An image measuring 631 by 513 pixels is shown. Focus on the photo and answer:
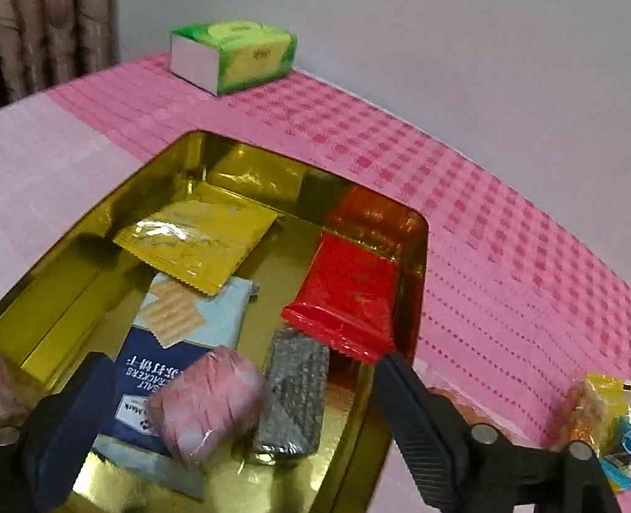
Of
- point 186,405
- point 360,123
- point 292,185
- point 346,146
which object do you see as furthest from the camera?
point 360,123

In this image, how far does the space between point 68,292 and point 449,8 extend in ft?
1.513

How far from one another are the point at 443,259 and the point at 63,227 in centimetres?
29.2

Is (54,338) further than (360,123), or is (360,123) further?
(360,123)

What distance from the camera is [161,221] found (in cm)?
21.8

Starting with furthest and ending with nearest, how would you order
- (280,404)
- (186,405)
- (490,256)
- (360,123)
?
(360,123), (490,256), (280,404), (186,405)

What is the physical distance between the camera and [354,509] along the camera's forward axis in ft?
0.408

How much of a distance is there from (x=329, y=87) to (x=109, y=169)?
32.1 centimetres

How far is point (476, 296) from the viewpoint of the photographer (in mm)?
282

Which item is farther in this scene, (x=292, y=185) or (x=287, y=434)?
(x=292, y=185)

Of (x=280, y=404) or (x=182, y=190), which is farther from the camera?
(x=182, y=190)

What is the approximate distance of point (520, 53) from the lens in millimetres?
338

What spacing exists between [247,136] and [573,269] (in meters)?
0.375

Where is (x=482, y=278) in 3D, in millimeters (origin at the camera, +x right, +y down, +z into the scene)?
(141, 18, 298)

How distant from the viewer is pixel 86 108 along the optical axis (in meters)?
0.337

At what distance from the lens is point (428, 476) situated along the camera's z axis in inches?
3.00

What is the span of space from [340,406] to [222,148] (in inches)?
7.40

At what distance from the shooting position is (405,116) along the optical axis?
46.4 centimetres

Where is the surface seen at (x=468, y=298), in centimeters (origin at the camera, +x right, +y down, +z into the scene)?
(12.0, 3.2, 27.9)

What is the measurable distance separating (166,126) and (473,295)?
1.034 feet

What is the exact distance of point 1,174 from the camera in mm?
245

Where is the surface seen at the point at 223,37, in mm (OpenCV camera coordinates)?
(-95, -252, 376)

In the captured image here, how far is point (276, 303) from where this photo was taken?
233 mm
